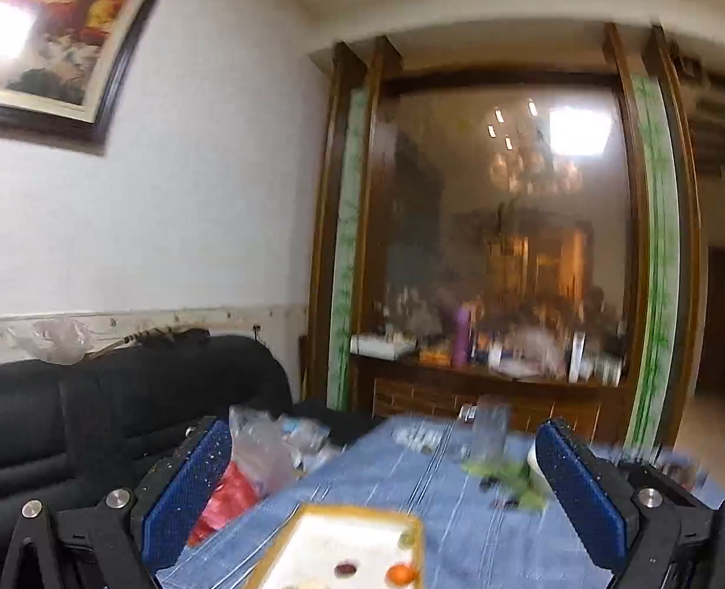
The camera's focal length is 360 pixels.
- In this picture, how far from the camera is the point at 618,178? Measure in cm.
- 123.4 centimetres.
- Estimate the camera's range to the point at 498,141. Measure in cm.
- 151.5 centimetres.
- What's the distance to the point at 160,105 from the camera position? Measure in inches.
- 45.1 inches.
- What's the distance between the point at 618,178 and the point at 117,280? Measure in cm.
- 204.0 centimetres.
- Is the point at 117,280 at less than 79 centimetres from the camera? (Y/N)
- N.
